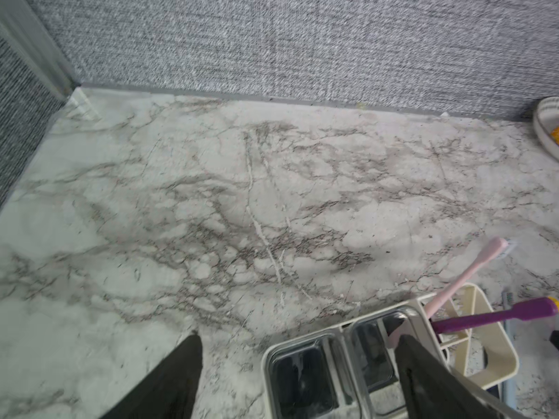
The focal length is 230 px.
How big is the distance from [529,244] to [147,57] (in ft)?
2.483

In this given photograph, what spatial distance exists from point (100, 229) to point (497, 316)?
465 millimetres

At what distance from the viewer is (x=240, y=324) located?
30.3cm

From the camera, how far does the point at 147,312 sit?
0.306 metres

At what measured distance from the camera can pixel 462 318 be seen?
0.197 metres

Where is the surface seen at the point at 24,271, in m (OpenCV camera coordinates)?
(-0.325, 0.075, 0.322)

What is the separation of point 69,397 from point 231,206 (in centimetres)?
27.2

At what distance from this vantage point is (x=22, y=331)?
292 millimetres

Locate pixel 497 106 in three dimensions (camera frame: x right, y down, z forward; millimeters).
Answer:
(513, -228, 521)

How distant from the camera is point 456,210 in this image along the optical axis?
1.291 feet

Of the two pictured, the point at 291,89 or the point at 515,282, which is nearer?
the point at 515,282

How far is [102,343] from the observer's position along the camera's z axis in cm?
28.9

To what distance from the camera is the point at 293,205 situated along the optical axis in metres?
0.384

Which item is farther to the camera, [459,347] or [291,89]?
[291,89]

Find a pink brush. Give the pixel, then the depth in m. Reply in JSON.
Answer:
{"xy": [466, 276], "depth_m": 0.189}

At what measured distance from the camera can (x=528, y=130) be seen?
0.497 m

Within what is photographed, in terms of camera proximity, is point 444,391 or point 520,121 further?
point 520,121

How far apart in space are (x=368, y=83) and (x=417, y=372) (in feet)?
1.772
